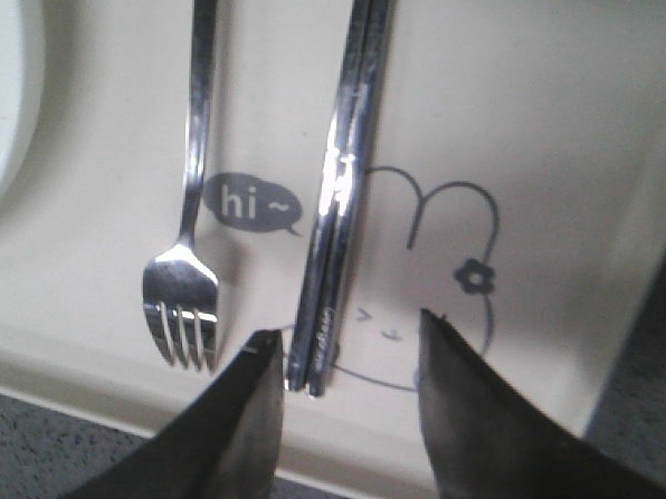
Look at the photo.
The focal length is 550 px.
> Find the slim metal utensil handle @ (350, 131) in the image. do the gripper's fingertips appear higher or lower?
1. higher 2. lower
2. lower
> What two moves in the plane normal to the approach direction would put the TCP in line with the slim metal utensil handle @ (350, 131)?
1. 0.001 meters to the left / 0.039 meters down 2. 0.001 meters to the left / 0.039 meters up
2. 0.001 meters to the left / 0.039 meters up
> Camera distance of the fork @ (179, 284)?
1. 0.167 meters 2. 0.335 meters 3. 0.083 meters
1. 0.167 meters
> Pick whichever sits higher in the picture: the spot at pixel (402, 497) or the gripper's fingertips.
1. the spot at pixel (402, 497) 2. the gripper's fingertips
2. the gripper's fingertips
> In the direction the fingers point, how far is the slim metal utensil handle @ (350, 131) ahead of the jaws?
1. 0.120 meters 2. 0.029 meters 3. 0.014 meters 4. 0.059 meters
4. 0.059 meters
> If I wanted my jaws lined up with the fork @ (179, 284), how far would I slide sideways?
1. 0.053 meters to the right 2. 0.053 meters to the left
2. 0.053 meters to the left
